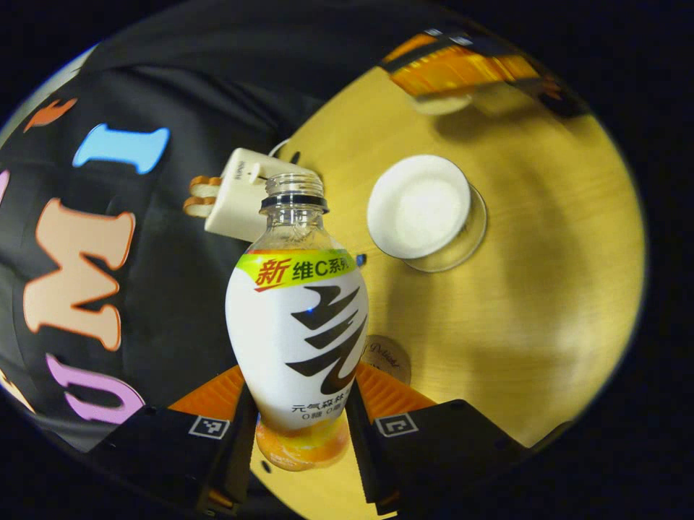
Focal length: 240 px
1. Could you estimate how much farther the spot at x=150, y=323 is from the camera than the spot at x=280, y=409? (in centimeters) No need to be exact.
30 centimeters
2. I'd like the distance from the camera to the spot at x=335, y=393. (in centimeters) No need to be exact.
8 centimeters
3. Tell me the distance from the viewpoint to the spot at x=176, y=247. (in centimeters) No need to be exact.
46 centimeters
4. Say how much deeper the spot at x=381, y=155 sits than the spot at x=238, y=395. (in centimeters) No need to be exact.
21 centimeters
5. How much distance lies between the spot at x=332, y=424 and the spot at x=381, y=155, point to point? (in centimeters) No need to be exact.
33 centimeters
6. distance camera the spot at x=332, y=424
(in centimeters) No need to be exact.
9 centimeters
